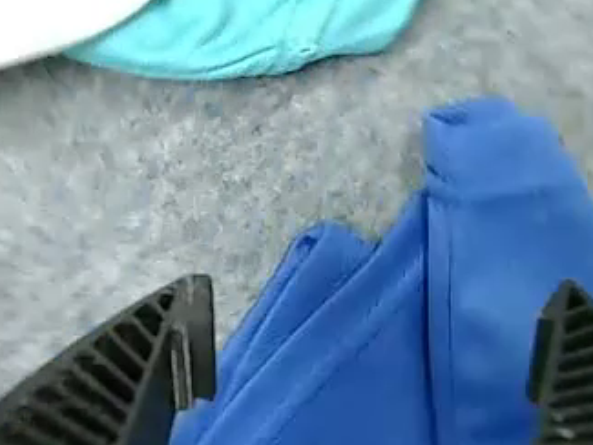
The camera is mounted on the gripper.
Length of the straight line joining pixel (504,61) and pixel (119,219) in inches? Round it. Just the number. 4
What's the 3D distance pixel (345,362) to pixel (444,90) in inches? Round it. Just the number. 3
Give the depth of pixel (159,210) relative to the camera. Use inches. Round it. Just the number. 8
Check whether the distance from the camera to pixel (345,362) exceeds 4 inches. yes
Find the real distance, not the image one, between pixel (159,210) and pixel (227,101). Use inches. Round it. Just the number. 1
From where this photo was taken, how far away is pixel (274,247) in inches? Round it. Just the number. 8
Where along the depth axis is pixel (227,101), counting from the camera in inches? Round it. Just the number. 7
